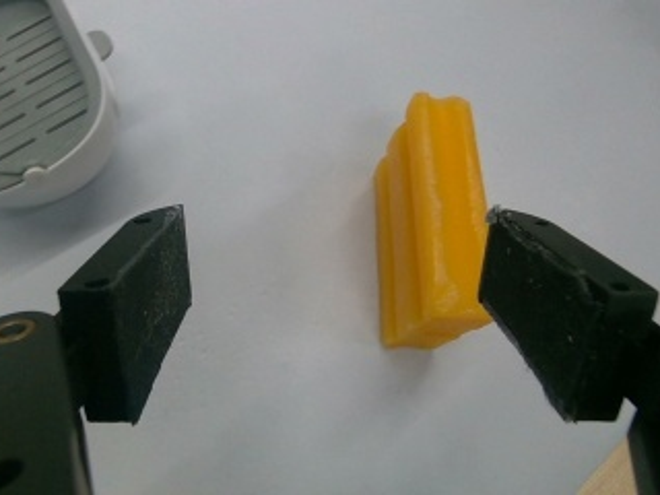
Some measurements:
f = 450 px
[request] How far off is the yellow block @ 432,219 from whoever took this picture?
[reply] 19 centimetres
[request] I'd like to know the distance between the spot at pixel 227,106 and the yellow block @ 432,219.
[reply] 16 centimetres
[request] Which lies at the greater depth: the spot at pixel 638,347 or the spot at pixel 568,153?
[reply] the spot at pixel 568,153
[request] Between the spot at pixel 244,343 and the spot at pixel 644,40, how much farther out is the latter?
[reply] 16 centimetres
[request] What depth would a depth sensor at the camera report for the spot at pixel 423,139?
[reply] 20 centimetres
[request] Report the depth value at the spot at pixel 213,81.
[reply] 28 centimetres
